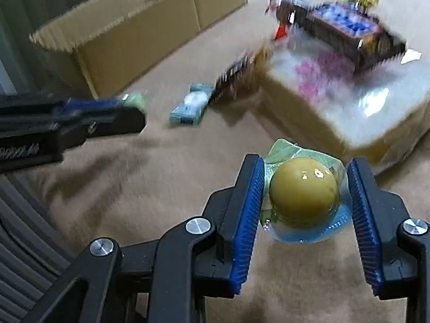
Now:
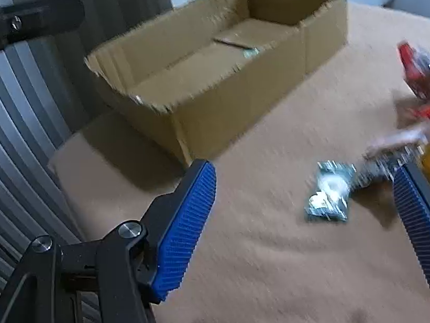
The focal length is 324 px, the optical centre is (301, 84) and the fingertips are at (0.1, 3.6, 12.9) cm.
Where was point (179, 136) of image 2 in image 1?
[86, 75]
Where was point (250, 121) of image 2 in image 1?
[148, 65]
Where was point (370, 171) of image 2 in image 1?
[219, 80]
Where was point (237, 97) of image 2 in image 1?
[131, 43]
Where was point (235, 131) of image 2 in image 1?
[136, 74]
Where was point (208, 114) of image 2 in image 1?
[110, 58]
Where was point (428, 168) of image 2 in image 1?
[259, 69]
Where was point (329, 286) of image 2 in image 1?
[172, 169]
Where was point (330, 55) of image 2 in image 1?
[227, 12]
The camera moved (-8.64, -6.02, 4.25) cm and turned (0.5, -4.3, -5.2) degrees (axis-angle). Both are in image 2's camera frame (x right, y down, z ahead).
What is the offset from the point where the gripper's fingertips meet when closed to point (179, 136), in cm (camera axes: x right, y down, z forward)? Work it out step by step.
In image 1: (86, 75)
Lens distortion: too large to triangulate
Depth by eye ≈ 20.5 cm
Right of the camera ≈ -8.1 cm
Down from the camera ≈ 3.5 cm
From the fingertips = (right, down, depth) - fingertips = (-8.1, 3.5, 20.5) - (0.1, 3.6, 12.9) = (-8.2, -0.1, 7.6) cm
Between the fingers? no
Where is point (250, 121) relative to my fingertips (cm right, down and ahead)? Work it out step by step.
In image 1: (148, 65)
Lens distortion: too large to triangulate
Depth by eye ≈ 26.5 cm
Right of the camera = (x - centre x) * depth / focal length = (250 - 301) * 26.5 / 324 = -4.2 cm
Down from the camera = (y - centre y) * depth / focal length = (121 - 84) * 26.5 / 324 = 3.0 cm
From the fingertips = (right, down, depth) - fingertips = (-4.2, 3.0, 26.5) - (0.1, 3.6, 12.9) = (-4.3, -0.6, 13.6) cm
Between the fingers? no
